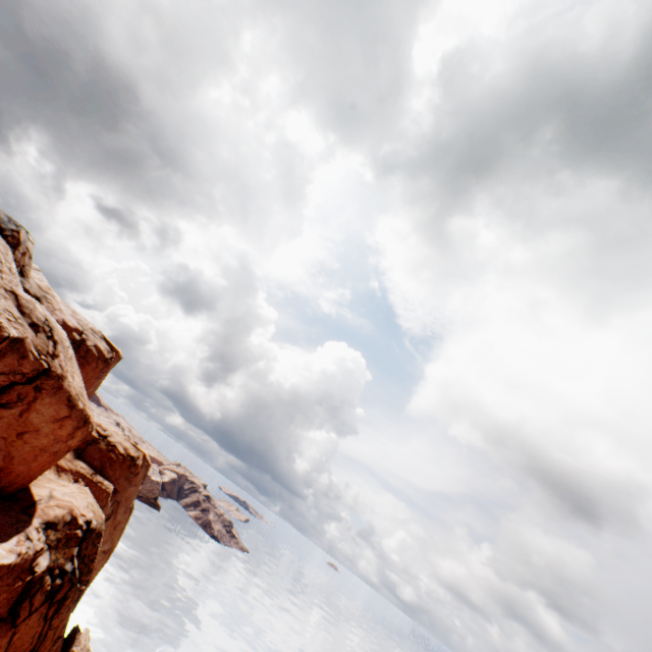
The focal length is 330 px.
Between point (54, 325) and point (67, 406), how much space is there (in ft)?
23.2

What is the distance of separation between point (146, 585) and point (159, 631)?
12.4 metres

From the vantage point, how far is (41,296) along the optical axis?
30.4 metres

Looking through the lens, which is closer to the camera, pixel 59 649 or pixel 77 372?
pixel 77 372

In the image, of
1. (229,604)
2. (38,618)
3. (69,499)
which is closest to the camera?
(38,618)

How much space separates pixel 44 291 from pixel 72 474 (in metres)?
21.9

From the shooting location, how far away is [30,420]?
25469 millimetres

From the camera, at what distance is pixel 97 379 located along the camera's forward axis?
36938mm

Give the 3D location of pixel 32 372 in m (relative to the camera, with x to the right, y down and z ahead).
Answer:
(-22.14, 3.49, 24.56)

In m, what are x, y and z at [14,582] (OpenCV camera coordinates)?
(-20.23, 16.65, 21.19)

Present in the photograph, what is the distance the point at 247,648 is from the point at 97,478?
5307 cm

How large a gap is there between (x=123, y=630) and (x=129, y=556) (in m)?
24.3

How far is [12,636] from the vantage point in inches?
823

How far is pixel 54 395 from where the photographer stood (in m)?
26.7

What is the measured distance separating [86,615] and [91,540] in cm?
2830

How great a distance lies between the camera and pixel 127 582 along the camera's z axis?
58.4 m

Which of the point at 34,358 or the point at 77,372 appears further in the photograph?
the point at 77,372

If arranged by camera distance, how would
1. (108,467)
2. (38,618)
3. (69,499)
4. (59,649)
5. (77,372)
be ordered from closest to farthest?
(38,618), (69,499), (77,372), (59,649), (108,467)

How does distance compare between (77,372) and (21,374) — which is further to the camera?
(77,372)

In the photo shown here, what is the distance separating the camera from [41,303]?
30.0 m

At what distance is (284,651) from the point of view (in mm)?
75250

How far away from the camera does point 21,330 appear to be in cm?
2392

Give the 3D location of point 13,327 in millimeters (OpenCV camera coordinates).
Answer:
(-22239, 109, 23219)
